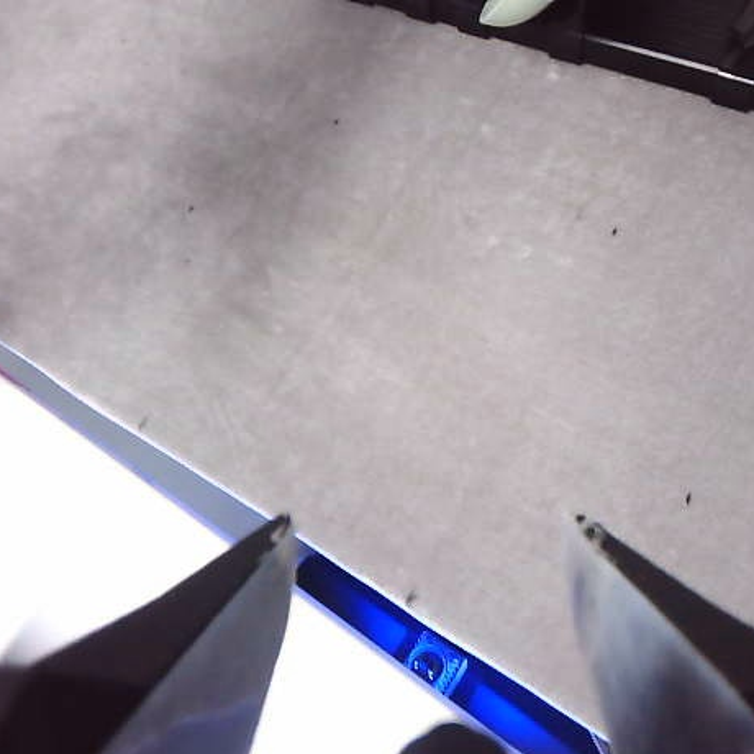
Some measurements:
- What left-right shift would put the TCP in line with the rack seen at (725, 49), in m?
= 0.174 right
- In this camera frame, is the rack seen at (725, 49) above or below where the gripper is pointing, i.e. should it move up or down?
= up
